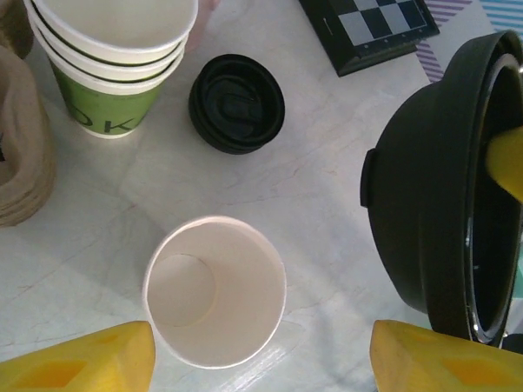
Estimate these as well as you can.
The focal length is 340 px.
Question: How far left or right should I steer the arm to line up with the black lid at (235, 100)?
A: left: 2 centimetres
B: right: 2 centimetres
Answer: A

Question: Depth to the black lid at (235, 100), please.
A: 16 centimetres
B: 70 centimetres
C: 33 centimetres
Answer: C

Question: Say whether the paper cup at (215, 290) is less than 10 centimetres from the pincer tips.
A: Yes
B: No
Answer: B

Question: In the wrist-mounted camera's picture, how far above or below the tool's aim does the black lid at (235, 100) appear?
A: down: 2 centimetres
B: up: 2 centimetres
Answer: B

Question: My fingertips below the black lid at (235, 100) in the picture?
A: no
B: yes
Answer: B

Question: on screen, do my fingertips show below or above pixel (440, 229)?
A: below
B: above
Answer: A

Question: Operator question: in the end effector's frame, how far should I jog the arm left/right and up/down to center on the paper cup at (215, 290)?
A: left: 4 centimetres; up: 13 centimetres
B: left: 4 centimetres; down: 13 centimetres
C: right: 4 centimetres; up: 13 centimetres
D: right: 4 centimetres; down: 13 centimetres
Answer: B

